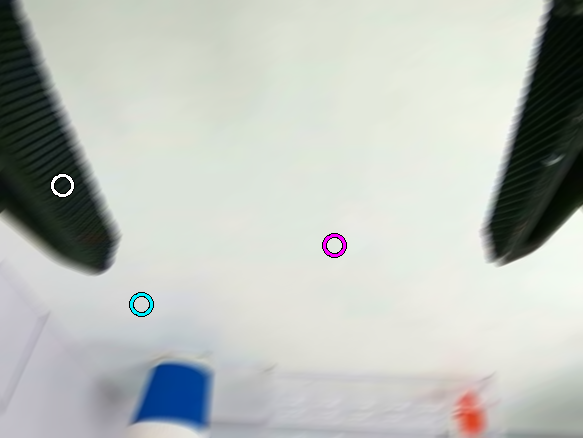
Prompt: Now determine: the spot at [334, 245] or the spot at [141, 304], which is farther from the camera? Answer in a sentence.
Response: The spot at [141, 304] is farther.

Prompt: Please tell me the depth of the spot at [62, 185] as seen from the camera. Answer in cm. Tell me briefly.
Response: 10.6 cm.

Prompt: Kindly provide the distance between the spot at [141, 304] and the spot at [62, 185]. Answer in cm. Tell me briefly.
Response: Close to 35.2 cm.

